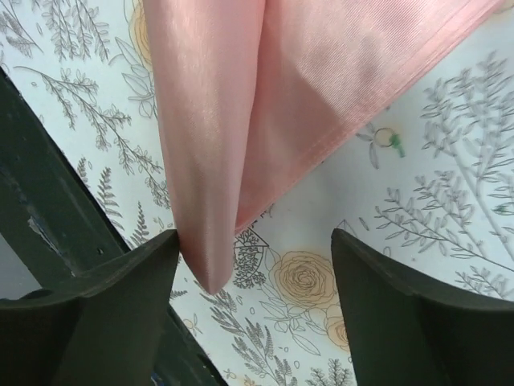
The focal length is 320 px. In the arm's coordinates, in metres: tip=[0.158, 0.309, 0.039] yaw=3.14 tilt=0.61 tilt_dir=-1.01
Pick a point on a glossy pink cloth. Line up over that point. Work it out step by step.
Glossy pink cloth: pixel (267, 84)
Where the gripper would land: (270, 217)
Error right in the picture ≈ 0.000 m
Error up in the picture ≈ 0.068 m
Picture right, in the arm's axes = (cos(yaw), sin(yaw)) = (cos(3.14), sin(3.14)) = (-1.000, 0.002)
Picture up, in the arm's axes = (-sin(yaw), cos(yaw)) = (-0.002, -1.000)
Move = error right * picture right + error up * picture up = 0.000 * (-1.000, 0.002) + 0.068 * (-0.002, -1.000) = (0.000, -0.068) m
Target = tip + move = (0.158, 0.309) + (0.000, -0.068) = (0.158, 0.241) m
Length of the move = sqrt(0.000^2 + (-0.068)^2) = 0.068 m
Lined up to begin with (within 0.02 m)? 0.068 >= 0.02, so no
